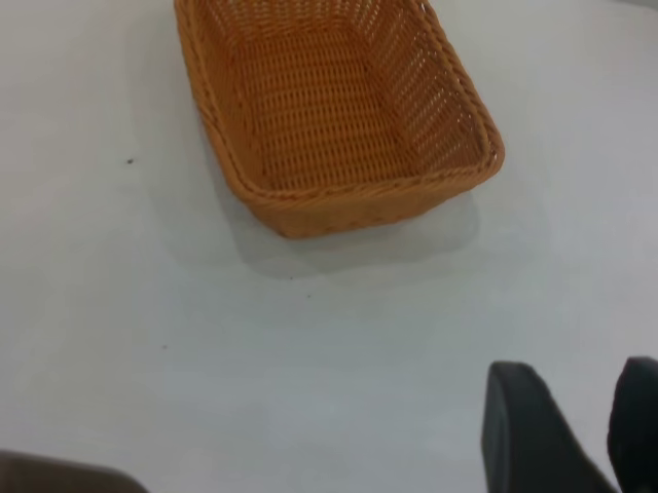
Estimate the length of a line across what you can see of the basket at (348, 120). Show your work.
Real size ≈ 20.0 cm
Edges: (205, 125), (469, 78)
Size in the image = √((469 − 205)² + (125 − 78)²) = 268 px
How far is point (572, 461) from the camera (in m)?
0.09
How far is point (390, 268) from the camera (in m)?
0.49
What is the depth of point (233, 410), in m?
0.43
